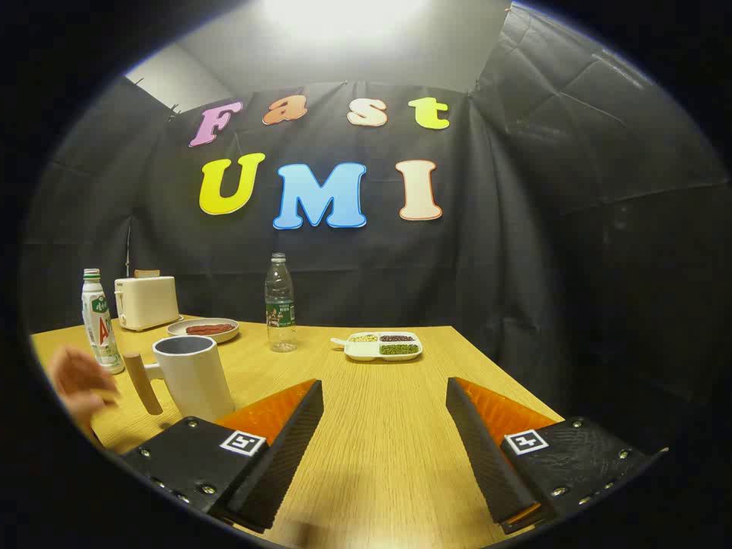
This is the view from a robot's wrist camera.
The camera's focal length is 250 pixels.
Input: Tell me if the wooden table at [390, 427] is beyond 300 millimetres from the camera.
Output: no
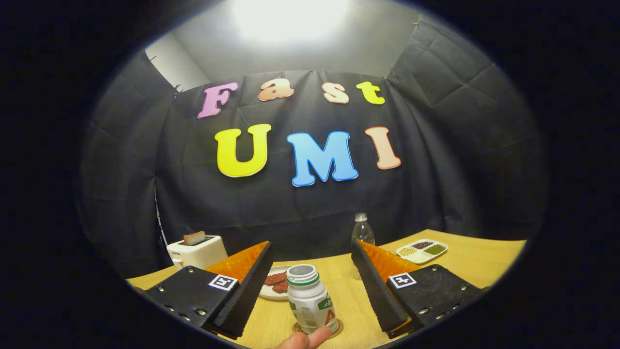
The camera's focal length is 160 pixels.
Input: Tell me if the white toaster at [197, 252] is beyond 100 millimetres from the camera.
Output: yes
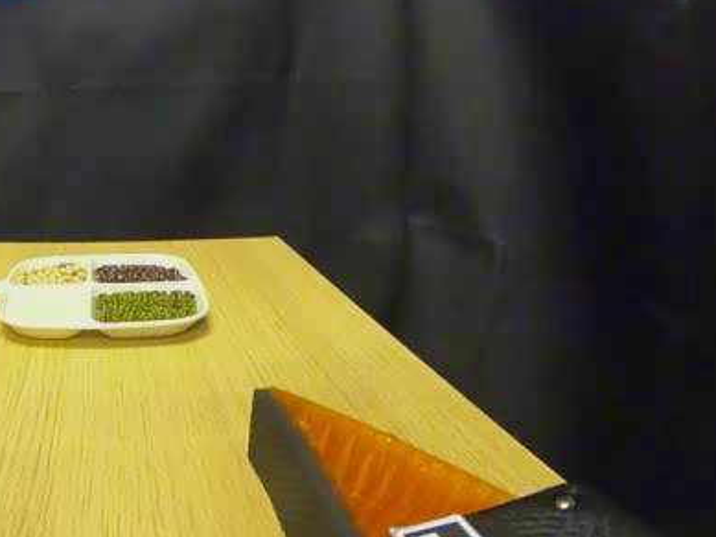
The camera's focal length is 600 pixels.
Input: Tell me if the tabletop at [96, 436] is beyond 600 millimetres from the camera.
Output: no
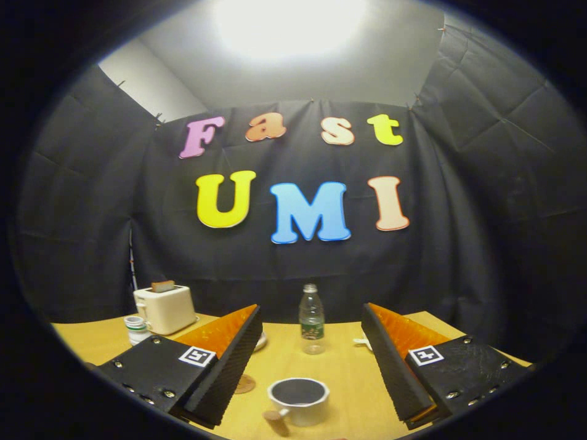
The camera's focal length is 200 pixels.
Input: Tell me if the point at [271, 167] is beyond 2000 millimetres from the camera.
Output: no
